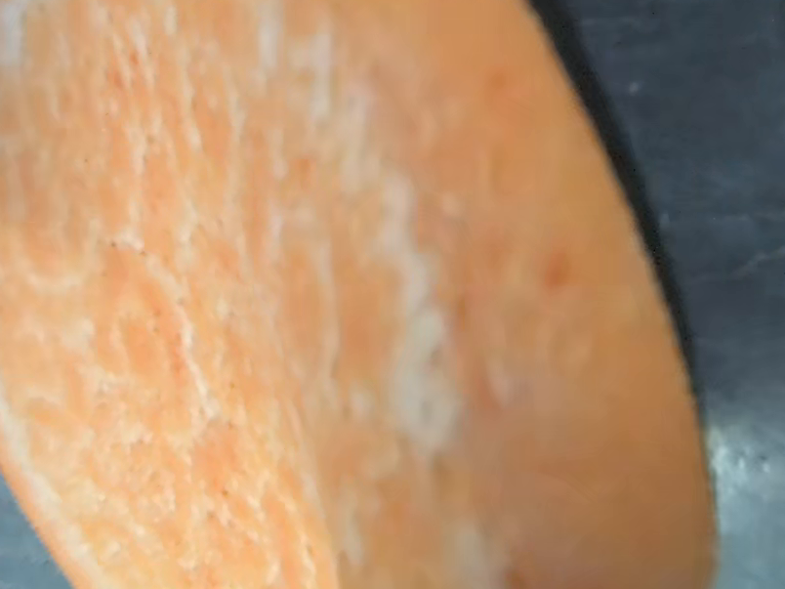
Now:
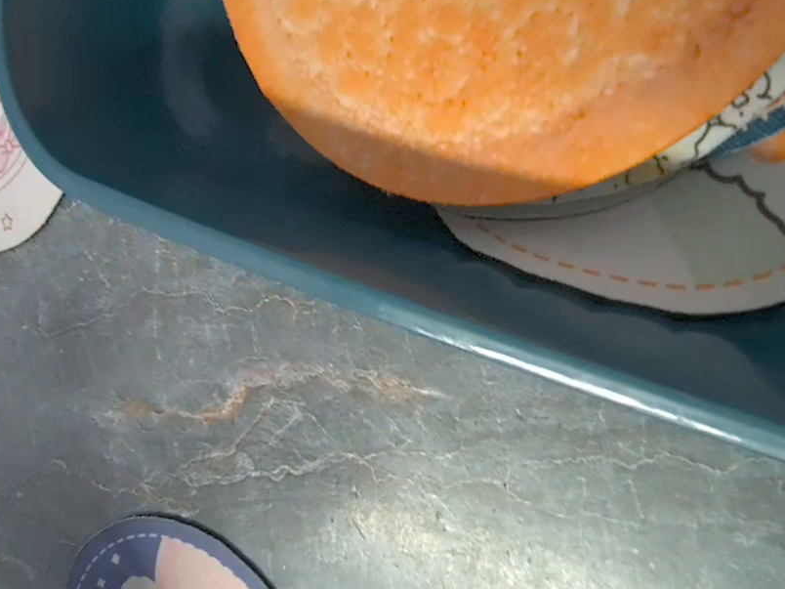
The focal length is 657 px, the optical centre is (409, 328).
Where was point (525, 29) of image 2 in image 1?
out of view
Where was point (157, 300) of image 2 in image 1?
out of view
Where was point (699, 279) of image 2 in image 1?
out of view
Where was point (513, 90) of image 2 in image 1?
out of view
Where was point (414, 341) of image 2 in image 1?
out of view
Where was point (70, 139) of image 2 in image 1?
out of view
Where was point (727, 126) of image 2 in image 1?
out of view
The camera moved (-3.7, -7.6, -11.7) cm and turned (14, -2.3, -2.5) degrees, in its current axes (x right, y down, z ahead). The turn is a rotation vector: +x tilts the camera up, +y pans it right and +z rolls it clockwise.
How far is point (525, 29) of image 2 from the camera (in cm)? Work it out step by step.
Match in image 1: out of view, so can't triangulate
Depth by eye ≈ 18.2 cm
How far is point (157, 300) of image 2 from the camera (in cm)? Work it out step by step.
Match in image 1: out of view, so can't triangulate
Depth by eye ≈ 29.6 cm
